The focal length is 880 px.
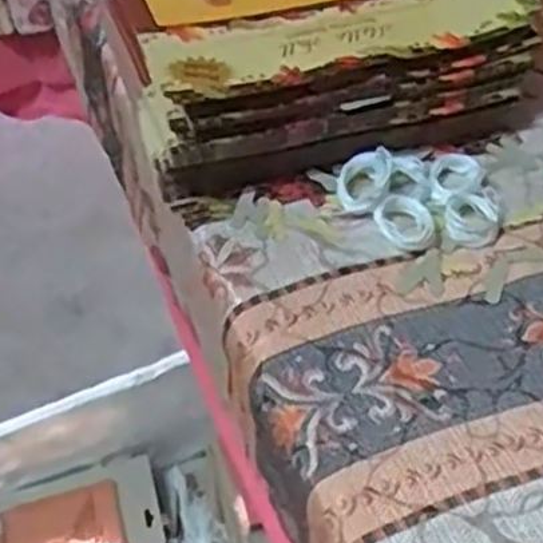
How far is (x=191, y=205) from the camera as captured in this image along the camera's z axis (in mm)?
447

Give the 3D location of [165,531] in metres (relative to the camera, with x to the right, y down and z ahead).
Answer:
(-0.110, 0.272, 0.933)

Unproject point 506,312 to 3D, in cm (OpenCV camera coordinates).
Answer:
(11.1, 1.9, 40.9)

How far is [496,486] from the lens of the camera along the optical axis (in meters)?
0.355

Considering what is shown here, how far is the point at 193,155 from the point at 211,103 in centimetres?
2.7

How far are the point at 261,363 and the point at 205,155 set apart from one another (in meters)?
0.104

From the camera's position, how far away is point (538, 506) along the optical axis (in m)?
0.348

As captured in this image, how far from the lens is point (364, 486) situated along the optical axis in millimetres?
353

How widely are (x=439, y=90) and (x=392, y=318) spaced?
128mm

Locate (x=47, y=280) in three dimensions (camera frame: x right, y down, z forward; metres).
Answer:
(-0.342, 0.013, 1.371)

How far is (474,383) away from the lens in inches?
15.18

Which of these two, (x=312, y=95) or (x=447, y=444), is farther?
(x=312, y=95)

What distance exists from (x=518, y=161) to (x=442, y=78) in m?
0.066

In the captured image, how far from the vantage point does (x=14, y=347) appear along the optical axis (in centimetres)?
130.9

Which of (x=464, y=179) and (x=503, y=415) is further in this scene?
(x=464, y=179)

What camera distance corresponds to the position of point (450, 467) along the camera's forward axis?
360mm

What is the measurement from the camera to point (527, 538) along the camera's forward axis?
0.340 metres

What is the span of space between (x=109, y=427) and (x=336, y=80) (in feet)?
2.101

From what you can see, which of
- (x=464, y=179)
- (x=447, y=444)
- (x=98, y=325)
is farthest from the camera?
(x=98, y=325)

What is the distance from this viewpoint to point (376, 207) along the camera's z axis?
438 mm

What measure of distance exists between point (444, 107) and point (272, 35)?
0.320 feet

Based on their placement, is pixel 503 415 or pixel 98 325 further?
pixel 98 325

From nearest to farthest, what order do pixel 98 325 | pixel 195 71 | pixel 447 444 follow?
pixel 447 444, pixel 195 71, pixel 98 325
